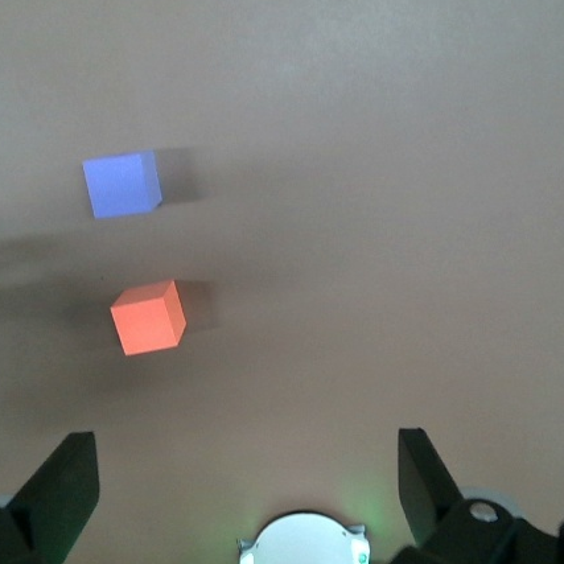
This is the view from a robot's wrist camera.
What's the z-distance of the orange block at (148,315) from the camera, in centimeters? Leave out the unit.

56.5

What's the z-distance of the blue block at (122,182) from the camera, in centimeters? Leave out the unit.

52.3

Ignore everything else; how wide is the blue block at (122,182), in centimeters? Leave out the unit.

7.2

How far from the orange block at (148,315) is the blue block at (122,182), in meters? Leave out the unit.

0.148

